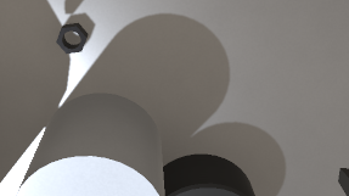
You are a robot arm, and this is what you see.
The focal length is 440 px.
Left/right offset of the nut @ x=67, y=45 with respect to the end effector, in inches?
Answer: From here, 1.2 in left.
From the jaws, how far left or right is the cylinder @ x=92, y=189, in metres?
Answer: Estimate: 0.016 m left.
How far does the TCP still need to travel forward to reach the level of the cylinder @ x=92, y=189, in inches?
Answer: 0.2 in.
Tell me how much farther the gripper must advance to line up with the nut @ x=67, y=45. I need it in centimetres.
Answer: Looks like 4.6 cm.
